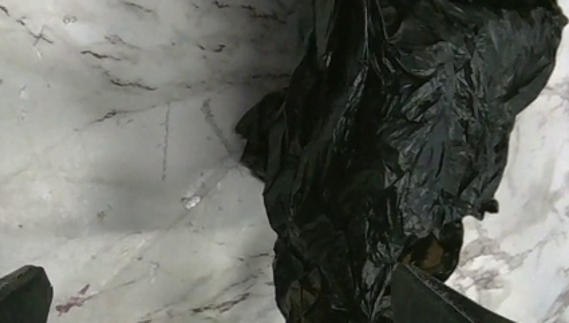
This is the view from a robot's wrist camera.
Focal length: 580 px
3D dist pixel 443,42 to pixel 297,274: 80 millimeters
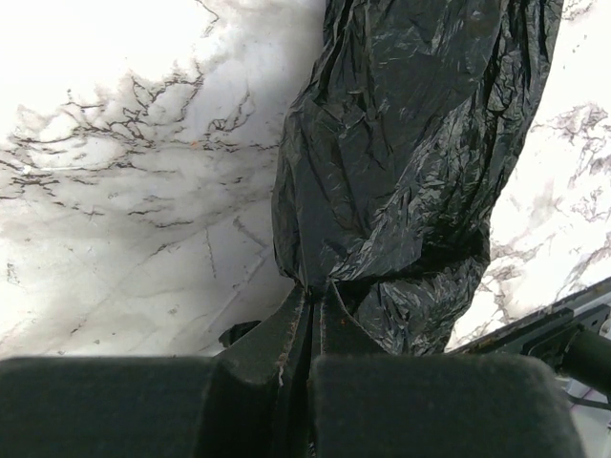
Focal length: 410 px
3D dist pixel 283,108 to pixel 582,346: 464 millimeters
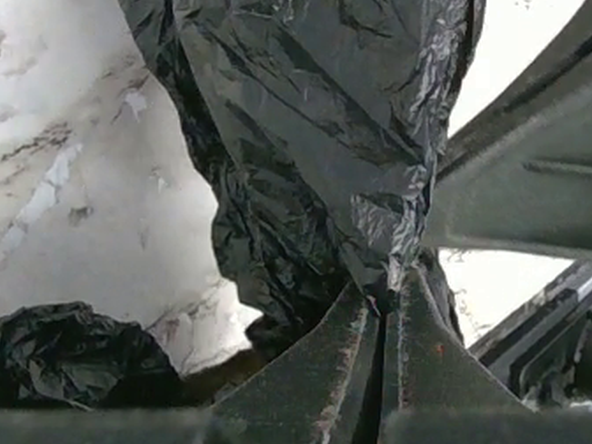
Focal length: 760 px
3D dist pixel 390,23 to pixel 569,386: 462 millimeters
